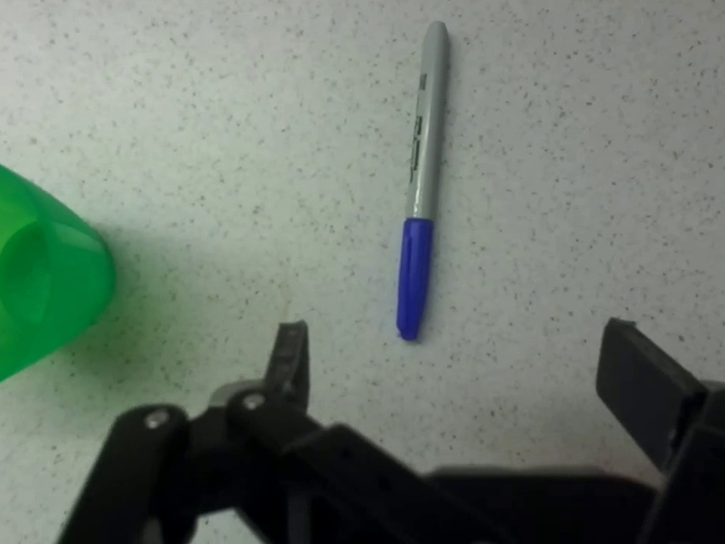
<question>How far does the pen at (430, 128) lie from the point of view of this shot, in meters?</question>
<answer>approximately 0.240 m</answer>
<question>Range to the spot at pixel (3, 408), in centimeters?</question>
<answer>approximately 23.3 cm</answer>
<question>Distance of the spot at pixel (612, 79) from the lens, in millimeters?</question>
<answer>approximately 248 mm</answer>
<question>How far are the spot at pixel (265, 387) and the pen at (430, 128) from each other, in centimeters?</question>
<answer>approximately 15.6 cm</answer>
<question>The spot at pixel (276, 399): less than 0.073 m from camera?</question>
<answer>no</answer>
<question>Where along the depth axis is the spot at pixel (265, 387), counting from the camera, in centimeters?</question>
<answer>approximately 12.1 cm</answer>
